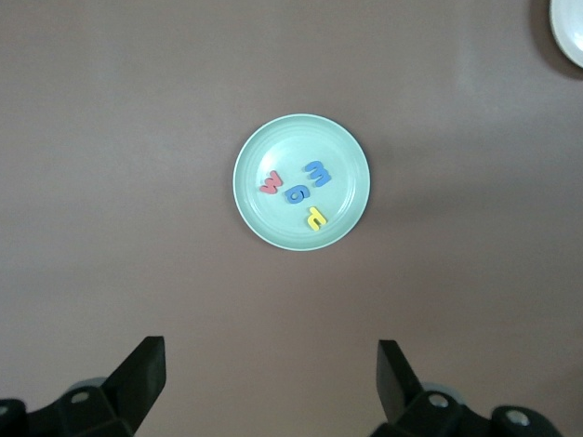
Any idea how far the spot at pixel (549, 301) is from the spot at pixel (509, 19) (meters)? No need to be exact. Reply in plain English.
Estimated: 0.45 m.
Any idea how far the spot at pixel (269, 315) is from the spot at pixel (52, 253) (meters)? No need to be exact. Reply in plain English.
Estimated: 0.36 m.
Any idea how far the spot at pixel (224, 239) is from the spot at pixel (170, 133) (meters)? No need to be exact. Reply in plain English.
Estimated: 0.18 m.
